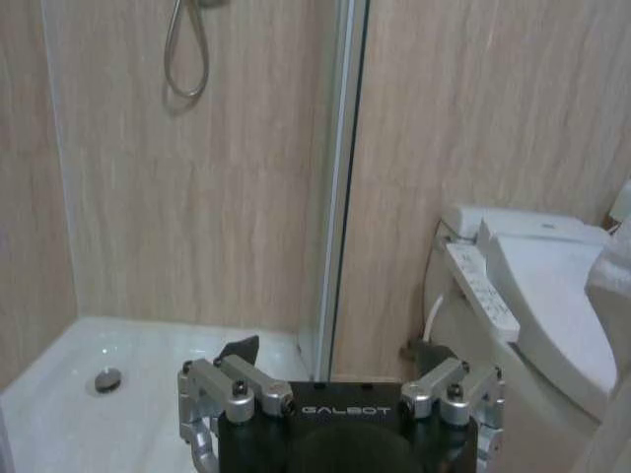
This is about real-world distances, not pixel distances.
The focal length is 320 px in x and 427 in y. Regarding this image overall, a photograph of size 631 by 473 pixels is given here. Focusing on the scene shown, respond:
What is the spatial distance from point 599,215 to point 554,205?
0.19m

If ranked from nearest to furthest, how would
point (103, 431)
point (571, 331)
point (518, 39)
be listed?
1. point (571, 331)
2. point (103, 431)
3. point (518, 39)

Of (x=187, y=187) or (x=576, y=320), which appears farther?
(x=187, y=187)

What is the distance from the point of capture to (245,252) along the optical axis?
112.2 centimetres

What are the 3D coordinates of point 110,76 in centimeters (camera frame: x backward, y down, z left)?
(-96.4, -37.2, 64.0)

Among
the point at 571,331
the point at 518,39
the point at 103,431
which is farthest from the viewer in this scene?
the point at 518,39

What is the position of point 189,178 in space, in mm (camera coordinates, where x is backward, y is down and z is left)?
(-1052, -151, 435)

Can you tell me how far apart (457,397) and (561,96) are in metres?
1.30

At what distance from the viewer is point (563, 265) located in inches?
32.41

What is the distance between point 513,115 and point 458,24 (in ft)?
1.01

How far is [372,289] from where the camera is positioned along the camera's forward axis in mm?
1201

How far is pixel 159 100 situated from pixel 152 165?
15.6cm

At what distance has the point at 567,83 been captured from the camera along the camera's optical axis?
1095mm

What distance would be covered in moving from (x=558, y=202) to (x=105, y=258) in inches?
64.11

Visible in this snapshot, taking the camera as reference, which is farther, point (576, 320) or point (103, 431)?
point (103, 431)

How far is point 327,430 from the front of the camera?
0.13 metres

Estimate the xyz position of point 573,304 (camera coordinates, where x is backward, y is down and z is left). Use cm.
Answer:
(-74.0, 11.2, -57.9)

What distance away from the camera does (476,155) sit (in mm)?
1123

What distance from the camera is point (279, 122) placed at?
103.4 cm

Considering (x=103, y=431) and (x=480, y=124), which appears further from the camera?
(x=480, y=124)

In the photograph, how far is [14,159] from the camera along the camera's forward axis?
0.85m

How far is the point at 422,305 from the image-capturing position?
122.5 cm

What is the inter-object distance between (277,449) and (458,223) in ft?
3.23
